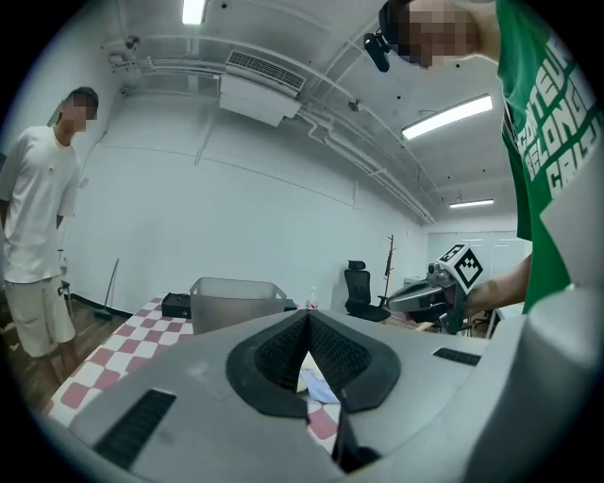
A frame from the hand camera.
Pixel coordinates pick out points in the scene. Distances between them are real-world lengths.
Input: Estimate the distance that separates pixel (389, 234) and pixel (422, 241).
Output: 2.38 metres
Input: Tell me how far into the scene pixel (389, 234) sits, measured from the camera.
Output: 3.19 metres
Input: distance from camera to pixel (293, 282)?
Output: 1.99 metres
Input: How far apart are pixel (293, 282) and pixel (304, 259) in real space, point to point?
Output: 0.36 metres
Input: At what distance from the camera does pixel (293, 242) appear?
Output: 1.99 metres
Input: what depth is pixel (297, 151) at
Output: 2.03 metres
